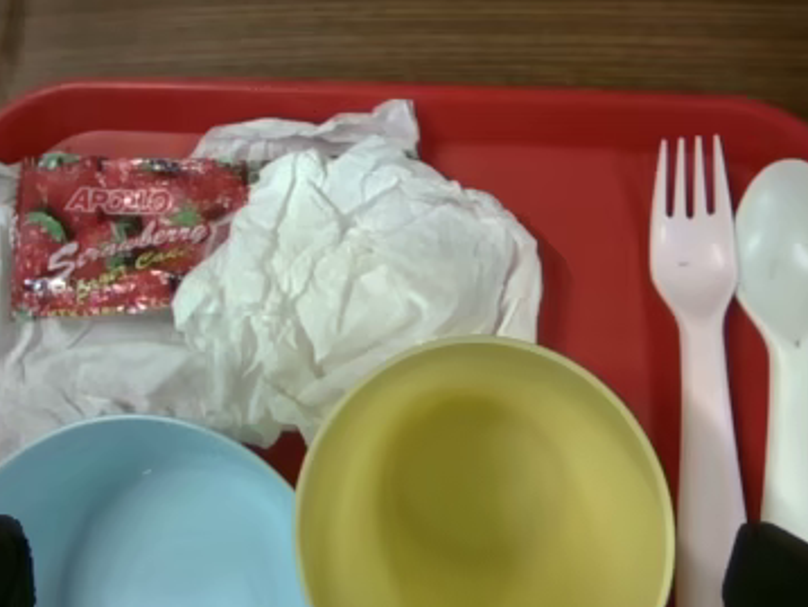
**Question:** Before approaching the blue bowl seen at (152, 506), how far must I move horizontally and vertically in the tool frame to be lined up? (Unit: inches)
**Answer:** left: 2.9 inches, down: 3.6 inches

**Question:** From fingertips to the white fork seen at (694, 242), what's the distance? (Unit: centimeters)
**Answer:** 17.0 centimeters

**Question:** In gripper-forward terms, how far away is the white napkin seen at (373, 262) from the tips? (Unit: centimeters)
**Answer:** 13.5 centimeters

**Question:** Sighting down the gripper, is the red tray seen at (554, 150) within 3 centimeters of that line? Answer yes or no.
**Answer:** no

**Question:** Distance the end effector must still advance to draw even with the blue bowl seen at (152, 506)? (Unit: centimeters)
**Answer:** 11.2 centimeters

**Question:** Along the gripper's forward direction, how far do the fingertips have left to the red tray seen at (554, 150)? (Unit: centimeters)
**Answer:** 16.5 centimeters

